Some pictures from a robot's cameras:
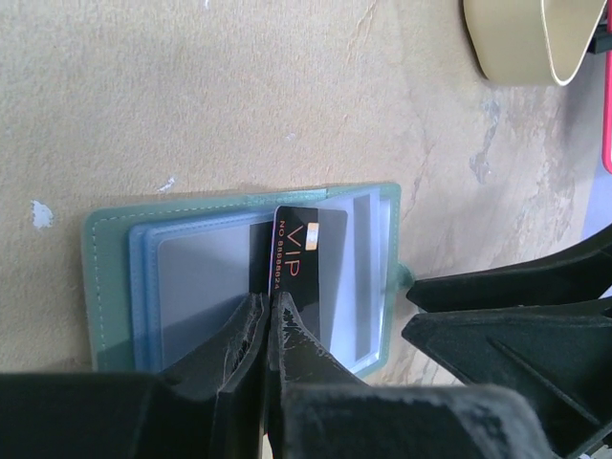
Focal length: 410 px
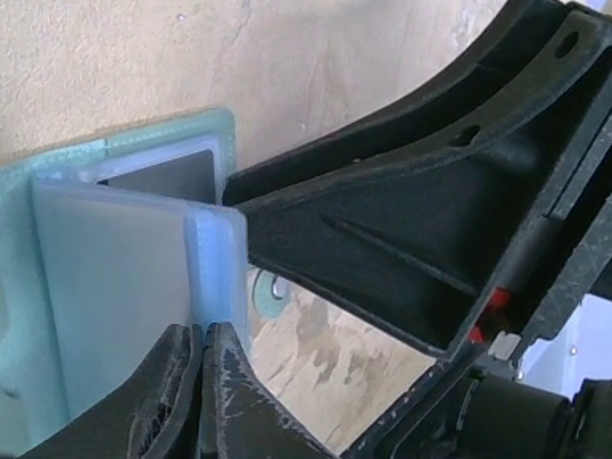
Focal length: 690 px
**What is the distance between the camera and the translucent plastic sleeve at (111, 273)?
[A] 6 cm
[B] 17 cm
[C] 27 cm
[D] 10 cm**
[B]

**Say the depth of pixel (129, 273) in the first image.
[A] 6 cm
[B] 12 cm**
[B]

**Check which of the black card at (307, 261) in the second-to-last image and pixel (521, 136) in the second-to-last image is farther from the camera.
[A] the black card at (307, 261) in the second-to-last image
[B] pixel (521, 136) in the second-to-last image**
[B]

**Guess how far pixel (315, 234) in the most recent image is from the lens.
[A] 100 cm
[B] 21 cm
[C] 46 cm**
[B]

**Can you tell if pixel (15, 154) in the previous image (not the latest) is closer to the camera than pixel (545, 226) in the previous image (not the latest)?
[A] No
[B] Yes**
[B]

